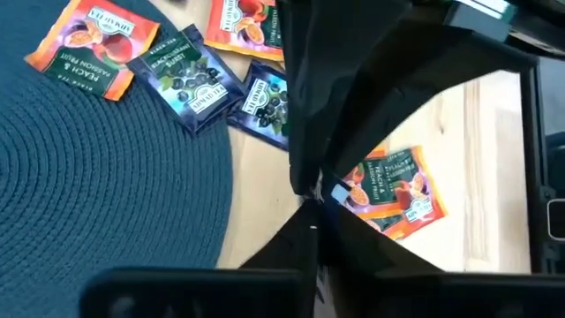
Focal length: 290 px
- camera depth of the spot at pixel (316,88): 8.4 cm.
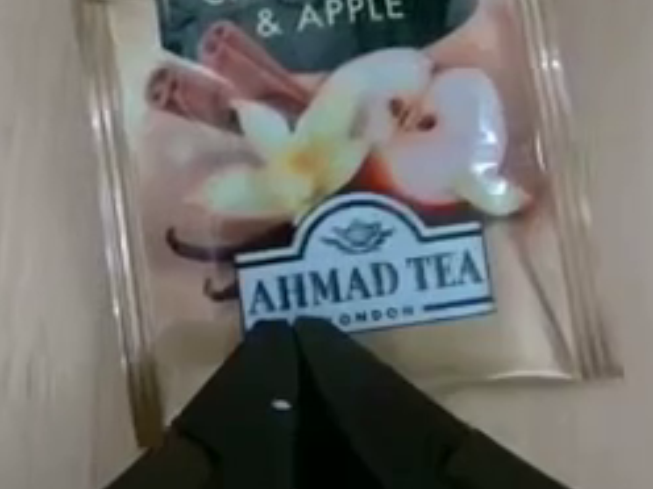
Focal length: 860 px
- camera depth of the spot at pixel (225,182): 10.6 cm.
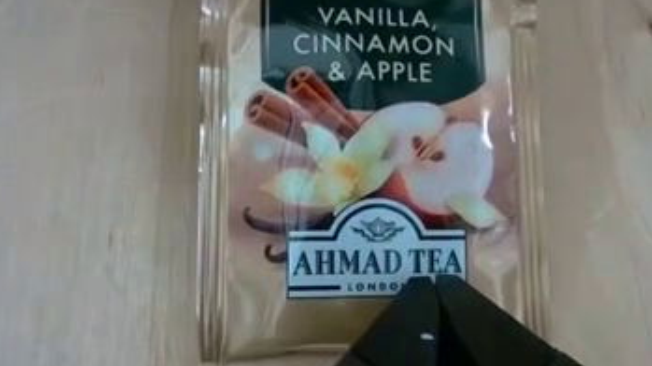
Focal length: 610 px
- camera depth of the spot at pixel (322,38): 11.6 cm.
